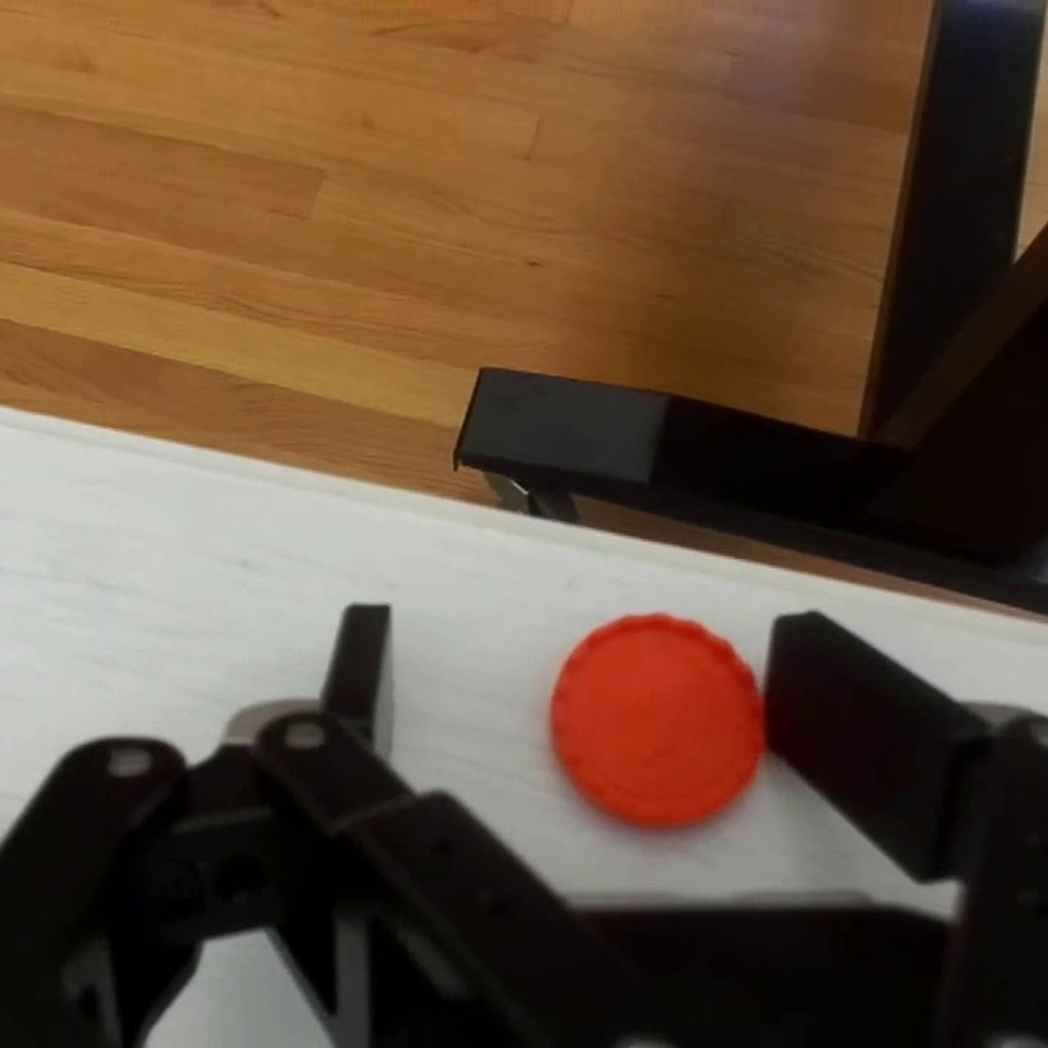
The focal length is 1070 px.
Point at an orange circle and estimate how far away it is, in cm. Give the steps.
Position in the image: (660, 737)
Endpoints: (657, 614), (657, 827)
Apparent span = 827 − 614 = 213 px
Real span ≈ 3.2 cm
Distance from the camera = focal length × real span / apparent span = 1070 × 3.2 / 213 = 16.1 cm
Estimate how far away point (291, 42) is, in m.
1.067
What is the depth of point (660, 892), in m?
0.153
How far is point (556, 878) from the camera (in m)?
0.154
